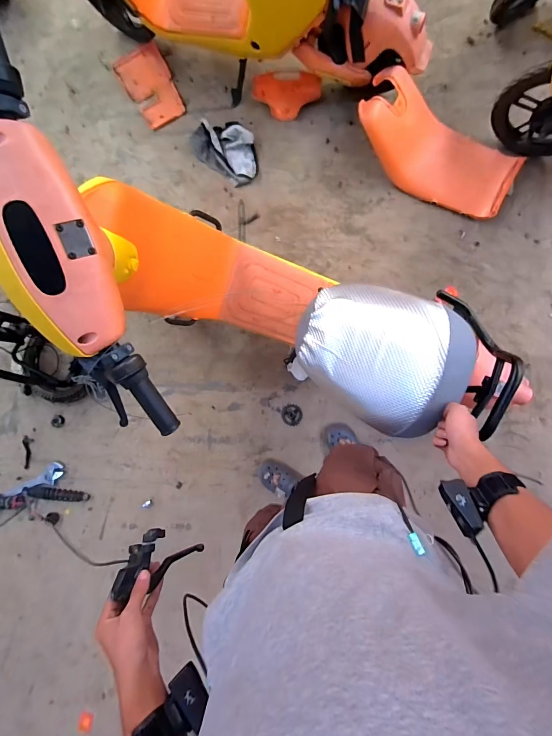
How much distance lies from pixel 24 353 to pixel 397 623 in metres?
1.634

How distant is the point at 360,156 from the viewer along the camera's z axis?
57.02 inches

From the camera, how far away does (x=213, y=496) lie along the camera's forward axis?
136.2 centimetres

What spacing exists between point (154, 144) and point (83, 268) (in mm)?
1435

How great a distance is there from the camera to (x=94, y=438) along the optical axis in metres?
1.406

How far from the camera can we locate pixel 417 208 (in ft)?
4.579

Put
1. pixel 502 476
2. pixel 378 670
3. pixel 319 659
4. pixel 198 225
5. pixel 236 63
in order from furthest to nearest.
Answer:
1. pixel 236 63
2. pixel 198 225
3. pixel 502 476
4. pixel 319 659
5. pixel 378 670

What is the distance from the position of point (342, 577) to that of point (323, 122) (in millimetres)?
1724

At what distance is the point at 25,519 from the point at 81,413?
1.581ft

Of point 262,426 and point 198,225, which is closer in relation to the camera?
point 198,225

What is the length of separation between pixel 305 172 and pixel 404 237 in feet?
1.690

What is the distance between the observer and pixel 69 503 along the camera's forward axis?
138.0 cm

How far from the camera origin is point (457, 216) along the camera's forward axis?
1376mm

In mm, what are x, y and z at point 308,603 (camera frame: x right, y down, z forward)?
(30, 217, 311)

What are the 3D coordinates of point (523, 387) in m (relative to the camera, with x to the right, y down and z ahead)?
(0.703, 0.055, 0.960)

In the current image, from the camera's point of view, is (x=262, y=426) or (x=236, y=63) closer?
(x=262, y=426)

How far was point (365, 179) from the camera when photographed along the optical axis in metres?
1.433

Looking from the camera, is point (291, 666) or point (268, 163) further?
point (268, 163)

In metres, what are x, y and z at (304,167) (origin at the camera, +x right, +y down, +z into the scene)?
(0.124, -0.870, 1.473)

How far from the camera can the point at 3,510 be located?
136.7 cm

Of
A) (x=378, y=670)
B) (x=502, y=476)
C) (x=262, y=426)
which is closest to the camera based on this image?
(x=378, y=670)

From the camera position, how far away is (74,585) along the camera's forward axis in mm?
1365

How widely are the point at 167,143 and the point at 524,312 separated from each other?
169.1 centimetres
